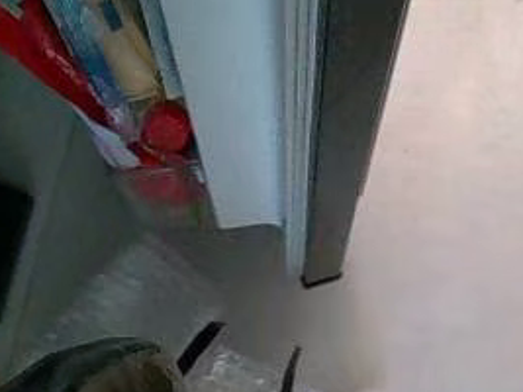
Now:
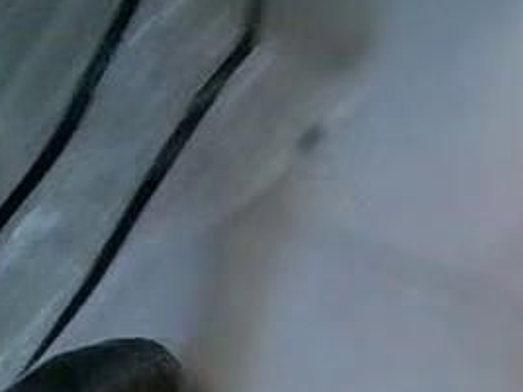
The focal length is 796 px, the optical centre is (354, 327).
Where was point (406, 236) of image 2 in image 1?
out of view
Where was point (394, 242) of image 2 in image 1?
out of view
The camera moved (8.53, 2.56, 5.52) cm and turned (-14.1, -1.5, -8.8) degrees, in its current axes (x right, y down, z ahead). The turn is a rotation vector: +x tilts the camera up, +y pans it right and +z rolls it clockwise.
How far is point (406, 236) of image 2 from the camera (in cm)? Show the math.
In image 1: out of view, so can't triangulate
Estimated depth ~ 64.2 cm
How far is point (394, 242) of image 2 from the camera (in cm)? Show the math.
In image 1: out of view, so can't triangulate
Estimated depth ~ 64.0 cm
